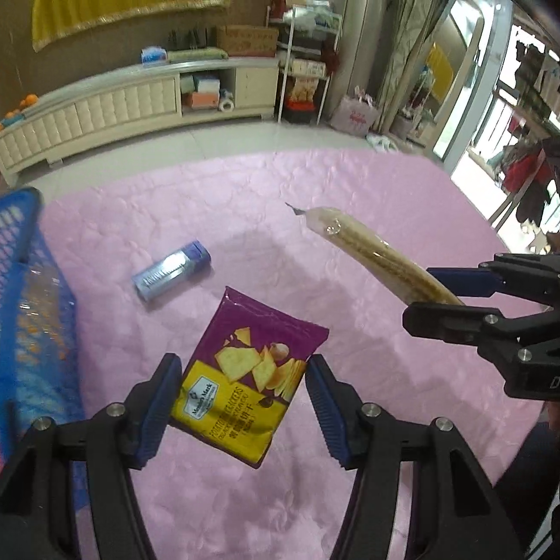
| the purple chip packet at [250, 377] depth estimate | 4.1 inches |
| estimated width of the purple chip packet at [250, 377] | 1.8 inches |
